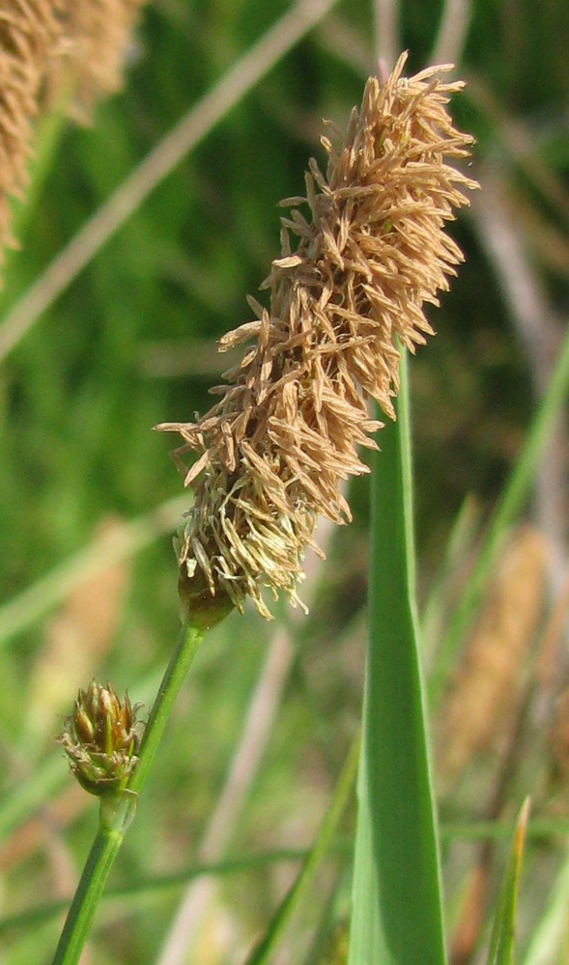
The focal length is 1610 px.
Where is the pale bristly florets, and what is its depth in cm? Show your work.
Location: (325, 341)
Edge pixels: (220, 592), (440, 67)
Size in the image = √((440 − 220)² + (592 − 67)²) = 569 px
Real size ≈ 3.1 cm
Depth = focal length × real size / size in the image = 1610 × 3.1 / 569 = 8.8 cm
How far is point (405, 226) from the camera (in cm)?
8.7
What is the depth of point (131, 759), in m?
0.085
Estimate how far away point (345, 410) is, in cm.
8.7
